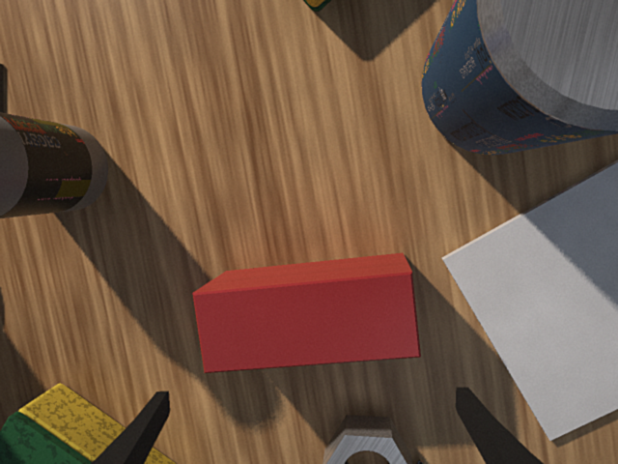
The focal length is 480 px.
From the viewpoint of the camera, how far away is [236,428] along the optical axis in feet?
0.85

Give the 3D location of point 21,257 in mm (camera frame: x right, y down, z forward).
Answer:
(-156, 14, 263)

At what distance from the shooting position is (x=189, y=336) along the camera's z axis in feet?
0.84

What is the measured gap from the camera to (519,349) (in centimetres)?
23.2

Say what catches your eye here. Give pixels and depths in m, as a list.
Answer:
- can [523, 73]: 0.111 m
- block [308, 314]: 0.195 m
- nut [366, 438]: 0.230 m
- tile [552, 300]: 0.228 m

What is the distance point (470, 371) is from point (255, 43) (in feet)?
0.64

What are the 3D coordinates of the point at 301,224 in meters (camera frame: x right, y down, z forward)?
(-0.004, -0.004, 0.243)

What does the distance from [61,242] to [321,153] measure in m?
0.15

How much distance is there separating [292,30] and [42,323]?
0.669ft

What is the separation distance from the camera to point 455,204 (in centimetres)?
23.3

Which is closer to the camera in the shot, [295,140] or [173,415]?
[295,140]

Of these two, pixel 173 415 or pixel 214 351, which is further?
pixel 173 415

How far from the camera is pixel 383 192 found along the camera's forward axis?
23.6 centimetres

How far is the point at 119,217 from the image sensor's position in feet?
0.83

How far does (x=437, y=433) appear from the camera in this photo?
246mm

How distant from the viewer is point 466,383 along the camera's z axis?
242mm

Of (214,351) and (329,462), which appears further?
(329,462)

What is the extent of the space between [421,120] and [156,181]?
136 millimetres
